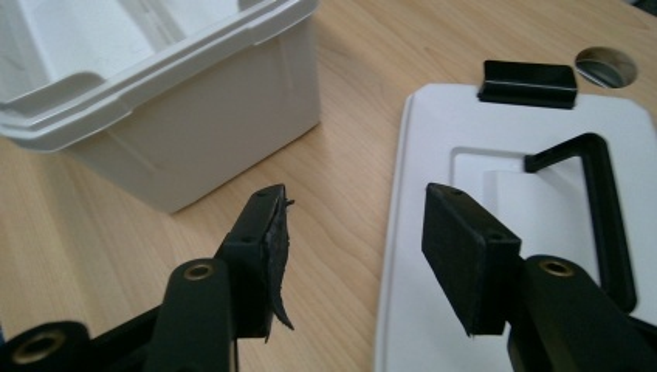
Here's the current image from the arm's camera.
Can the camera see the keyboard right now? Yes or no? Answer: No
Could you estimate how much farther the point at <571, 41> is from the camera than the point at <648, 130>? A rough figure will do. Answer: About 0.07 m
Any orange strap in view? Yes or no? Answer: No
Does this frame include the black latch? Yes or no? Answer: Yes
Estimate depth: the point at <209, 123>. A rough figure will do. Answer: About 0.21 m
